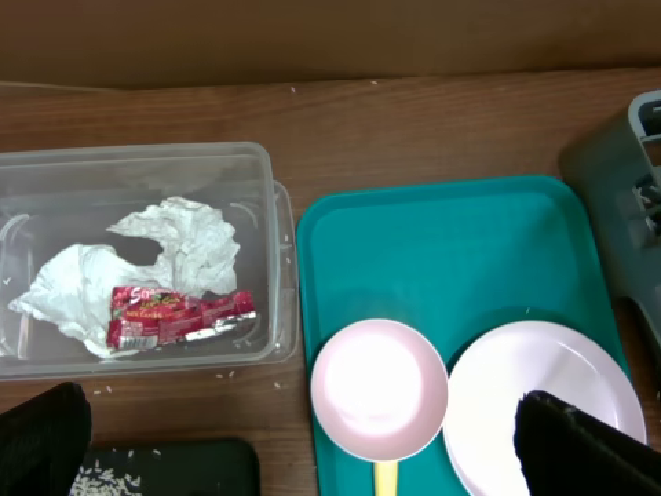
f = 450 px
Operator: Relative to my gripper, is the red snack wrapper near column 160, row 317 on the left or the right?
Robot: left
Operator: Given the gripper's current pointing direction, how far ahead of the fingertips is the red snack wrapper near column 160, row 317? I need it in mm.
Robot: about 280 millimeters
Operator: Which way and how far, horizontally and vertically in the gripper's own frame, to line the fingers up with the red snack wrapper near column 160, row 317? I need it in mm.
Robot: left by 137 millimeters, then down by 172 millimeters
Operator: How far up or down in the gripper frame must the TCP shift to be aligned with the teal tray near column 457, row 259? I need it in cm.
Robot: down by 14.3 centimeters
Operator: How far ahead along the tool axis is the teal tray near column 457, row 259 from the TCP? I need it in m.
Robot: about 0.343 meters
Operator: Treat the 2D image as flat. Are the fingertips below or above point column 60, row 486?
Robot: above
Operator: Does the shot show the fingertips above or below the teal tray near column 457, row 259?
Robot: below
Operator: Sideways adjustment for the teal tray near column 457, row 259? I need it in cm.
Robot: right by 15.8 centimeters
